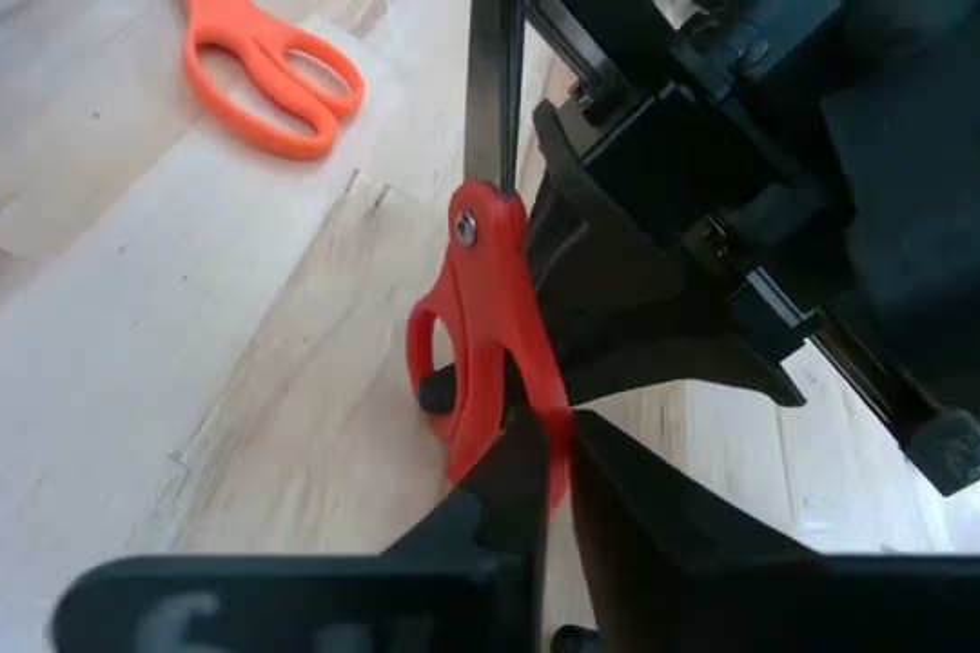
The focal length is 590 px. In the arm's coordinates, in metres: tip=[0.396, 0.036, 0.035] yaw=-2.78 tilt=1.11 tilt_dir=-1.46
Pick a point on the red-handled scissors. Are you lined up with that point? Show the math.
Red-handled scissors: pixel (483, 345)
Going straight down, the gripper lands at: (469, 522)
Error right in the picture ~ -0.016 m (as if seen from straight overhead; perspective puts the point's pixel right of the landing spot)
Error up in the picture ~ 0.016 m
Picture right, in the arm's axes = (cos(yaw), sin(yaw)) = (cos(-2.78), sin(-2.78)) = (-0.935, -0.354)
Picture up, in the arm's axes = (-sin(yaw), cos(yaw)) = (0.354, -0.935)
Move = error right * picture right + error up * picture up = -0.016 * (-0.935, -0.354) + 0.016 * (0.354, -0.935) = (0.021, -0.009) m
Goal = tip + move = (0.396, 0.036) + (0.021, -0.009) = (0.417, 0.027) m
Distance to move = sqrt(0.021**2 + (-0.009)**2) = 0.023 m
Lined up (within 0.02 m)? 0.023 >= 0.02, so no
